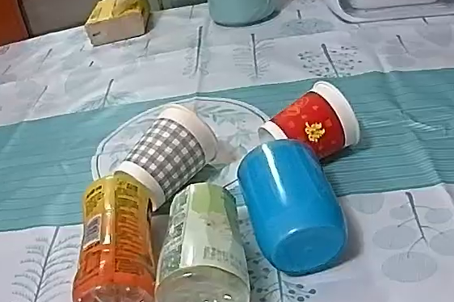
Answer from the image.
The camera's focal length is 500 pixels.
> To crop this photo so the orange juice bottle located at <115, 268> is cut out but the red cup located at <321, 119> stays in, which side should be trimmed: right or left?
left
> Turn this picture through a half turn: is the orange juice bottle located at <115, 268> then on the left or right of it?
right
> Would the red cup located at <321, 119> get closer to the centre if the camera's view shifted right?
yes
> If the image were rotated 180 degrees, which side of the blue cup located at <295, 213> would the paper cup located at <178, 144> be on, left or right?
right
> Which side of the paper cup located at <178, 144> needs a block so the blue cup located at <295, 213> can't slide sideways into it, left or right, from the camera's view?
right
